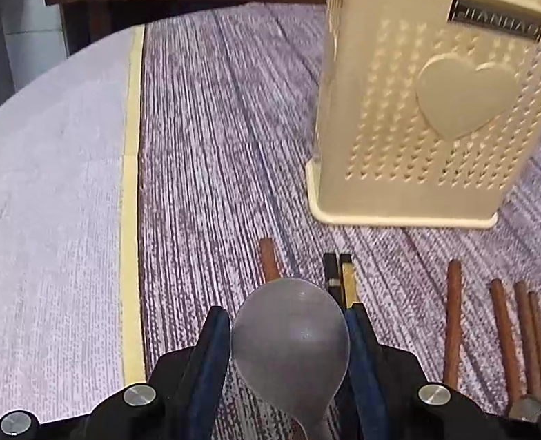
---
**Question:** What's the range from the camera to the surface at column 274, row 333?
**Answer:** 12.7 centimetres.

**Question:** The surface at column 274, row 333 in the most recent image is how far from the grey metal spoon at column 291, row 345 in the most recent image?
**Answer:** 0.6 centimetres.

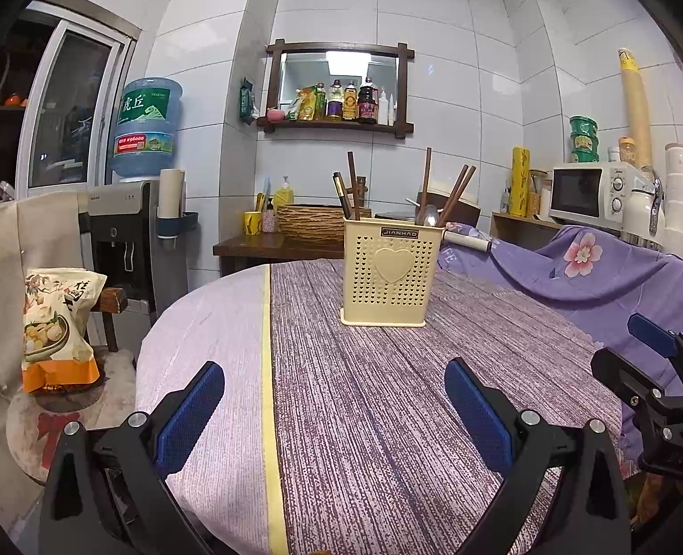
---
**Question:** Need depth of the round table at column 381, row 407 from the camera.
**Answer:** 24.1 centimetres.

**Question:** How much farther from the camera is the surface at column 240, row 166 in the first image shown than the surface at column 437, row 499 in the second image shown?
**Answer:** 15.3 centimetres.

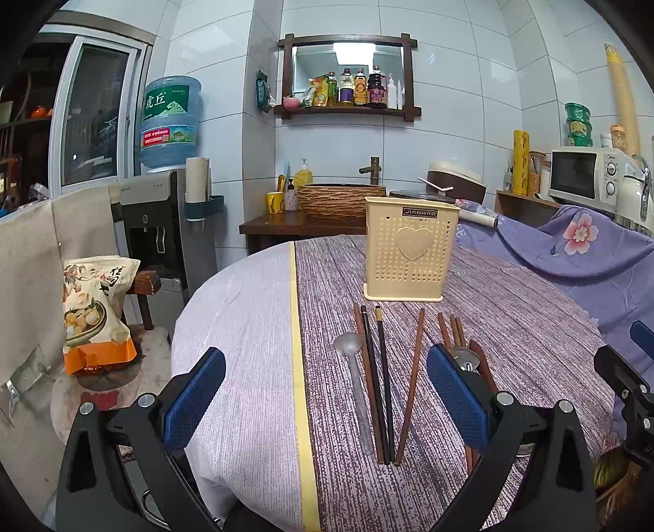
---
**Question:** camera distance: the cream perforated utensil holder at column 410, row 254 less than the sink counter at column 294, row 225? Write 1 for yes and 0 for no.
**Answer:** 1

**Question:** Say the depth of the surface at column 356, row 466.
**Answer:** 14.7 centimetres.

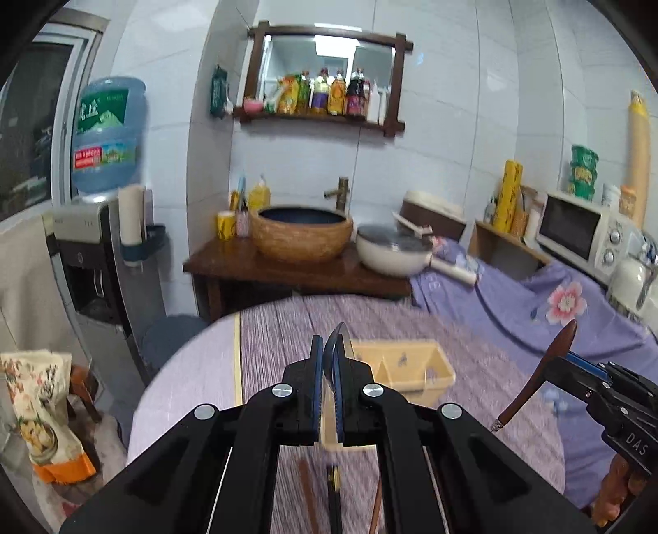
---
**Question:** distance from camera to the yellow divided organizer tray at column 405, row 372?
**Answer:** 31.5 centimetres.

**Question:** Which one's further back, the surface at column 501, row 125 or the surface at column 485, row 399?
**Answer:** The surface at column 501, row 125.

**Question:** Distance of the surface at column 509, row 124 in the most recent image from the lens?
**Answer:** 93.8 centimetres.

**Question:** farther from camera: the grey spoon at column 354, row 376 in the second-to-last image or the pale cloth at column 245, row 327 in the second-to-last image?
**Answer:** The pale cloth.

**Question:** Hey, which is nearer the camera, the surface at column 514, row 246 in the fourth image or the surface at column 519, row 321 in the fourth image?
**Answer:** The surface at column 519, row 321 in the fourth image.

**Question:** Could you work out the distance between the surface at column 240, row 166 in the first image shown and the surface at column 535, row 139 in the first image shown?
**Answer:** 19.4 centimetres.

